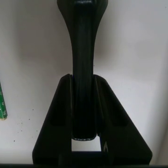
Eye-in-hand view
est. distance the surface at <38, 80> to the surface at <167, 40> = 0.158 m
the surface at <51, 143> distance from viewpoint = 0.068 m
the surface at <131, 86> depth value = 0.198 m
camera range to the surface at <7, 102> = 0.193 m
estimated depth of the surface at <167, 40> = 0.179 m
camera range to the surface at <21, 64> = 0.176 m
